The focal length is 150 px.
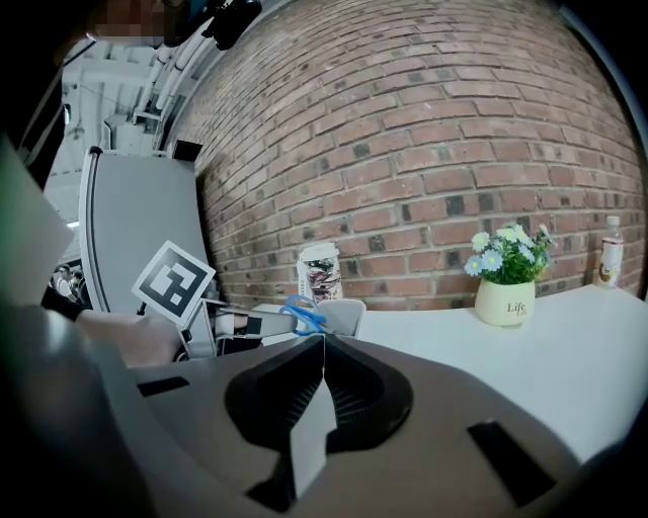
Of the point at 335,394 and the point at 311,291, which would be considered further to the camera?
the point at 311,291

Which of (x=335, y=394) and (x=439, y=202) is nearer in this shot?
(x=335, y=394)

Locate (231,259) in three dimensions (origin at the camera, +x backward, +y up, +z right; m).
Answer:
(-0.655, 0.000, -0.433)

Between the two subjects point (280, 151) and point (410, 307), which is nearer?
point (410, 307)

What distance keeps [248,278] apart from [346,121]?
65.8 cm

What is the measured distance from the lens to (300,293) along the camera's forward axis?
1.205 ft

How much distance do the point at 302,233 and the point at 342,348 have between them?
389mm

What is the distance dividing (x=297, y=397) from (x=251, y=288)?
631mm

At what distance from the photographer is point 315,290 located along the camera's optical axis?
1.128ft

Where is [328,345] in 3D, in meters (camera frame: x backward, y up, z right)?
(-0.098, -0.060, 0.003)

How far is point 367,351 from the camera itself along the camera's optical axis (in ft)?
0.27

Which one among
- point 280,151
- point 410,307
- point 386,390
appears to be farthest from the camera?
point 280,151

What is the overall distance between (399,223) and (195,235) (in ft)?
2.73

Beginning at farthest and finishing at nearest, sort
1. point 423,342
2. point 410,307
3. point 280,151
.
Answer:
point 280,151, point 410,307, point 423,342

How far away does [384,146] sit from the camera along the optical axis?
0.967ft

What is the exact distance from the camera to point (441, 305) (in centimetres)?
31.2

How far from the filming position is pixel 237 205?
0.56 metres

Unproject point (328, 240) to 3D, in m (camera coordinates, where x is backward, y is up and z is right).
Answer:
(-0.412, 0.052, 0.012)

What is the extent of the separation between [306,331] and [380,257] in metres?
0.24

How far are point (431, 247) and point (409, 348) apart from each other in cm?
21.8

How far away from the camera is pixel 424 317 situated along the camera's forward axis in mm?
292

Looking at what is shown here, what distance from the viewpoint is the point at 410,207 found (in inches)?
12.00

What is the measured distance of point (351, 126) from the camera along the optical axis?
312 mm
